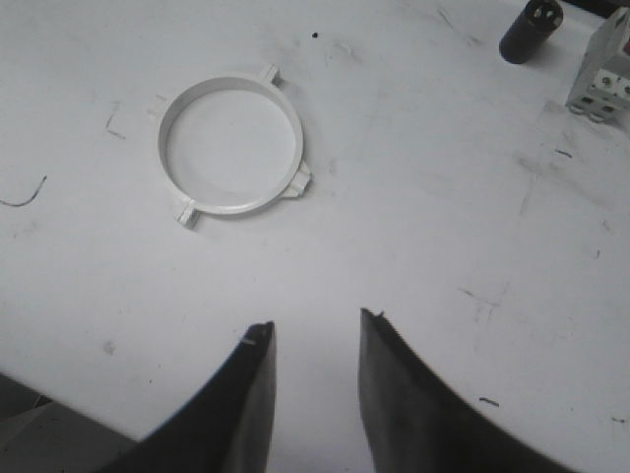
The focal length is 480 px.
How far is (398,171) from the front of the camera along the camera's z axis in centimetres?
40.3

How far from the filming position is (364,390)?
11.3cm

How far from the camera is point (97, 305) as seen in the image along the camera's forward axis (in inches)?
14.82

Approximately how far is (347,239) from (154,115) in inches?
7.33

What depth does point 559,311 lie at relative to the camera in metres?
0.381

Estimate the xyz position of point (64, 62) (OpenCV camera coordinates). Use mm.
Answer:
(-211, -138, 417)

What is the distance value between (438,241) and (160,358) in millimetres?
235

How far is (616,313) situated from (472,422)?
14.90 inches

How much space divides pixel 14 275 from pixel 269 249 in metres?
0.198

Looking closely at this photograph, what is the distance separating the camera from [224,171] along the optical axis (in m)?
0.400

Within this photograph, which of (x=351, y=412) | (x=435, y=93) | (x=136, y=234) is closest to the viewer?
(x=351, y=412)

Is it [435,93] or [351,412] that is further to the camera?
[435,93]

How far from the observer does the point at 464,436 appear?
0.224 ft

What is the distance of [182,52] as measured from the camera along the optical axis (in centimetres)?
42.1

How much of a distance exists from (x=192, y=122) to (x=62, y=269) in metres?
0.155

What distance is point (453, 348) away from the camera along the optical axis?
0.375 metres

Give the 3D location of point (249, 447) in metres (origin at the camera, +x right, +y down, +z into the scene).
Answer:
(-0.010, 0.036, 0.078)

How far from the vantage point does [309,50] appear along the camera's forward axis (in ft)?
1.390

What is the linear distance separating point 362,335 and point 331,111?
317 mm

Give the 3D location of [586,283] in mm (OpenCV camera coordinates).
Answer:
(216, 46, 386)

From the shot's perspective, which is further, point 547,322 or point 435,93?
point 435,93

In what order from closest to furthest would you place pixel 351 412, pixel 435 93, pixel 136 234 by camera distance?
pixel 351 412 → pixel 136 234 → pixel 435 93
